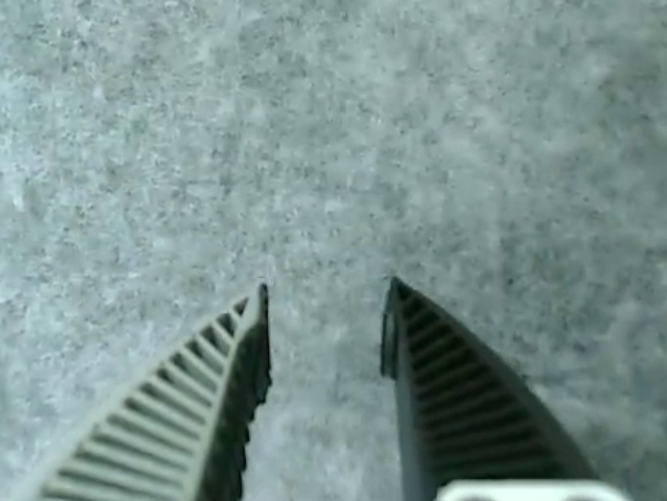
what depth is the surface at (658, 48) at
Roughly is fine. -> 0.16 m
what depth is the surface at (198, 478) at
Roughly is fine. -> 0.08 m
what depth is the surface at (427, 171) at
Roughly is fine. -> 0.16 m
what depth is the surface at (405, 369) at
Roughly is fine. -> 0.11 m
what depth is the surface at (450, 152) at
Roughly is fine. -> 0.16 m
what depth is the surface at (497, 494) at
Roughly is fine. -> 0.08 m
